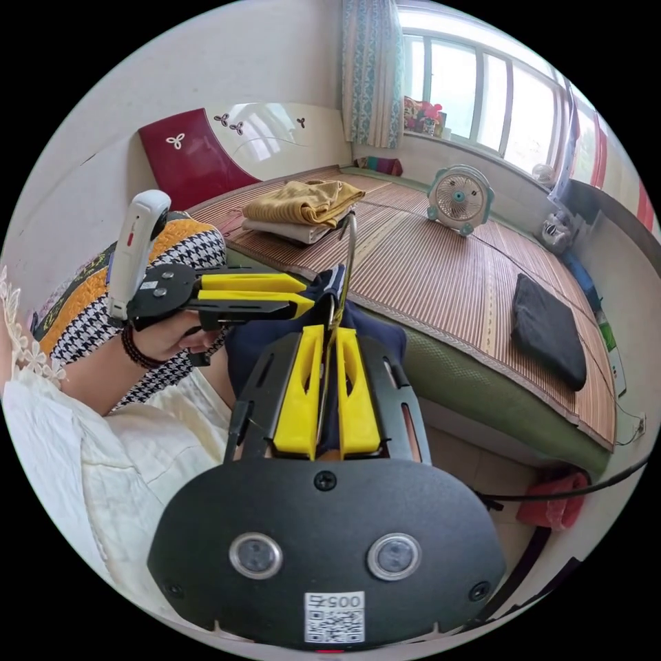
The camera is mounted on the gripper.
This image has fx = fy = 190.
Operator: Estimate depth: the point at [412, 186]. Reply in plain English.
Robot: Roughly 127.1 centimetres.
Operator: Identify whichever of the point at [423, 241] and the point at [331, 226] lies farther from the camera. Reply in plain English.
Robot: The point at [423, 241] is deeper.
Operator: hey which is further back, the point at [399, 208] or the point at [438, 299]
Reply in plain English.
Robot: The point at [399, 208] sits farther back.
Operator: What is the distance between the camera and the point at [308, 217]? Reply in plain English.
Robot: 49.1 centimetres, roughly.
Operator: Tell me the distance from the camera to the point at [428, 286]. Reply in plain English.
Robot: That's 52.1 centimetres.
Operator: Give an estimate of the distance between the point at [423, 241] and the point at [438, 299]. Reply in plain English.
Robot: About 33.8 centimetres, straight-line.
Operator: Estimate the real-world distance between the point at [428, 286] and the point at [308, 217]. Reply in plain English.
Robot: Estimated: 40.5 centimetres.
